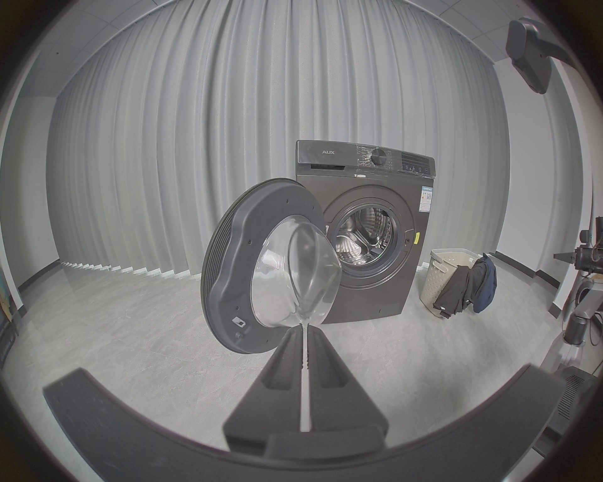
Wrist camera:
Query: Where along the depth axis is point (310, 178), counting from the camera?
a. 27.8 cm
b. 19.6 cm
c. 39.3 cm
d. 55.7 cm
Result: d
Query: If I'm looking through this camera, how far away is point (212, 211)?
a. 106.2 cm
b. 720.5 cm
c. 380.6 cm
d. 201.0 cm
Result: a
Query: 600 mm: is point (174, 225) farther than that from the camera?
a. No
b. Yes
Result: b
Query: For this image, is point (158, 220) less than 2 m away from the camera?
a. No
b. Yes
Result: b
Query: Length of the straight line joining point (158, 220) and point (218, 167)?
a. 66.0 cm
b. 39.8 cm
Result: a
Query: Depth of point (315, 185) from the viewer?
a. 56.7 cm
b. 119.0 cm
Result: a
